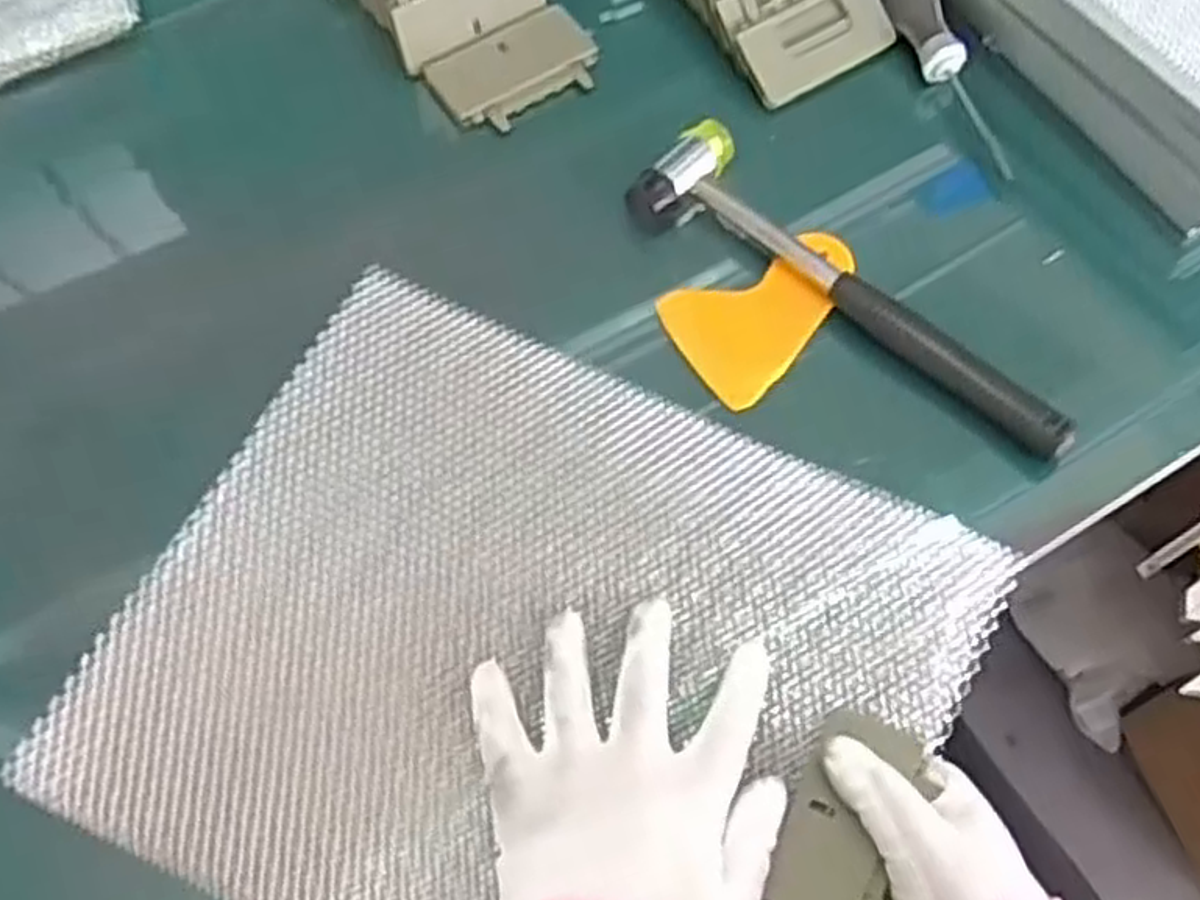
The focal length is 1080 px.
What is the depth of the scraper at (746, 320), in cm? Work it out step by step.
Endpoints: (674, 347), (856, 266)
Real span ≈ 9.8 cm
Span in the image = √((856 − 674)² + (347 − 266)²) = 199 px
Depth = focal length × real span / span in the image = 1080 × 9.8 / 199 = 53.2 cm
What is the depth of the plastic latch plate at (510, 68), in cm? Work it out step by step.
Endpoints: (444, 109), (592, 36)
Real span ≈ 8.8 cm
Span in the image = √((592 − 444)² + (109 − 36)²) = 165 px
Depth = focal length × real span / span in the image = 1080 × 8.8 / 165 = 57.6 cm
